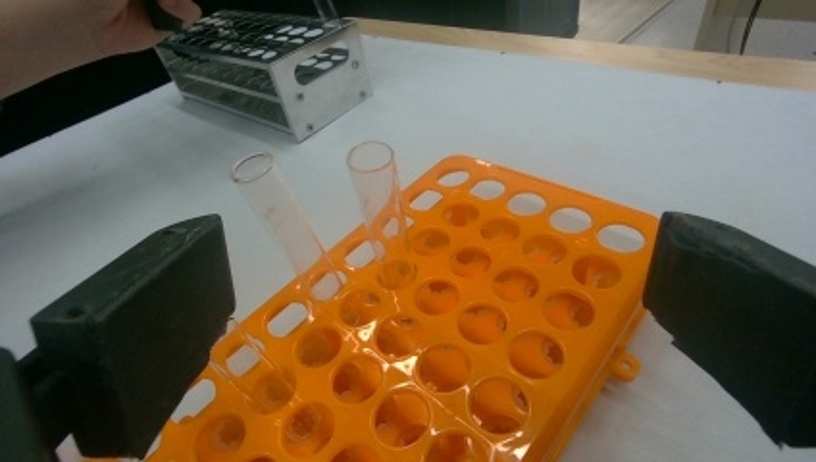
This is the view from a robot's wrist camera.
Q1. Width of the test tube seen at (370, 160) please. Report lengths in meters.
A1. 0.014

